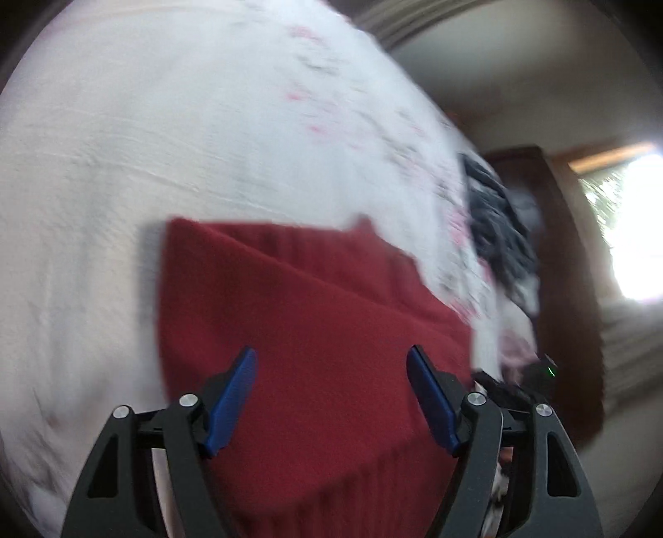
As the crow flies, the dark red garment at pixel x=298, y=331 to the spot at pixel x=319, y=127 is 28.0cm.
The estimated depth of the spot at pixel x=354, y=327 from the camera is 22.1cm.
The direct distance between the spot at pixel x=354, y=327 and the spot at pixel x=507, y=368 works out to 73.5cm.
Between the spot at pixel x=507, y=368 and the dark red garment at pixel x=298, y=331, the one that lies farther from the camera is the spot at pixel x=507, y=368.
From the spot at pixel x=149, y=342 to the spot at pixel x=444, y=243 it is 50.8cm.
In this image, the depth of the spot at pixel x=319, y=127 is roughly 30.5cm.
